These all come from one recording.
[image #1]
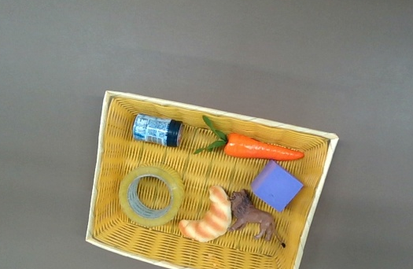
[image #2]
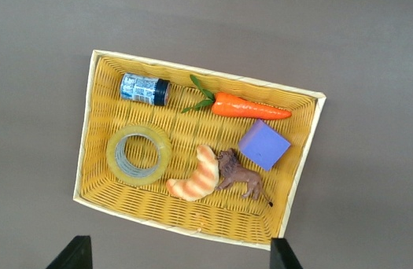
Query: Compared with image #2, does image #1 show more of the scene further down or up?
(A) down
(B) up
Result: (B) up
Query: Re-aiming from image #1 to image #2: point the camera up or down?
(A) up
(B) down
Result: (B) down
